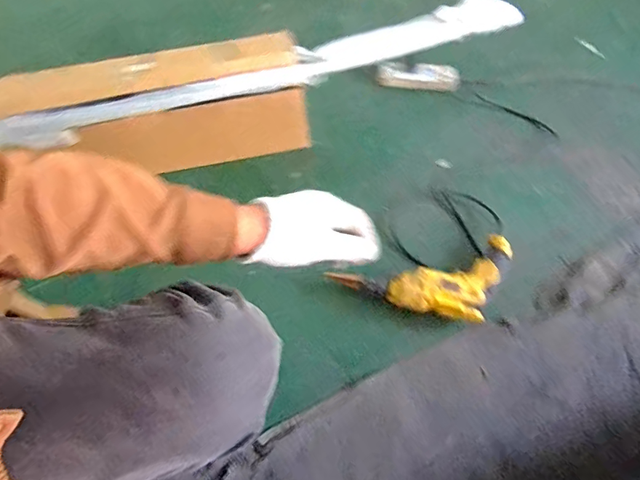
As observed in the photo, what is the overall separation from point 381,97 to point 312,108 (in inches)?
6.74

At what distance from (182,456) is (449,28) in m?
0.81

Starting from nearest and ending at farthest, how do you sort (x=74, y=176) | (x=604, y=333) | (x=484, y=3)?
1. (x=74, y=176)
2. (x=604, y=333)
3. (x=484, y=3)

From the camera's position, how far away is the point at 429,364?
2.483 feet

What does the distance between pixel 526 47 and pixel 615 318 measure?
630 mm

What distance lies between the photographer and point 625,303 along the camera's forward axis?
77.4 centimetres

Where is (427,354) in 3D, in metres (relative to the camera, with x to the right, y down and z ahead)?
(0.193, 0.204, 0.765)

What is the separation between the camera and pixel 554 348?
753 millimetres

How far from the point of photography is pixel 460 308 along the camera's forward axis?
0.75m

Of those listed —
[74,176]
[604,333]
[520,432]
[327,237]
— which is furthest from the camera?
[604,333]

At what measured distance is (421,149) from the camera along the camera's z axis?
0.95 m

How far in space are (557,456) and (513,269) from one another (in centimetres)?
32.7

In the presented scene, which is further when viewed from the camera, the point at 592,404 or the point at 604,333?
the point at 604,333

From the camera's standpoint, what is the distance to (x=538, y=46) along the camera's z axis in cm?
97.7

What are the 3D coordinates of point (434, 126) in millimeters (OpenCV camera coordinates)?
(262, -258, 971)

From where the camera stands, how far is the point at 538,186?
2.926 ft

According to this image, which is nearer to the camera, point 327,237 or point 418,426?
point 327,237

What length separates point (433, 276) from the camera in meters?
0.77

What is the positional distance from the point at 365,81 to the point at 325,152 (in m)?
0.23

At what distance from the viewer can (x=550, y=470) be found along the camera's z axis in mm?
619

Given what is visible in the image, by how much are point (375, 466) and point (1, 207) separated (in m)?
0.63

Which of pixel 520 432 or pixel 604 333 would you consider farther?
pixel 604 333

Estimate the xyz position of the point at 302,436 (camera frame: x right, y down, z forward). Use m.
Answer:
(-0.028, 0.329, 0.724)
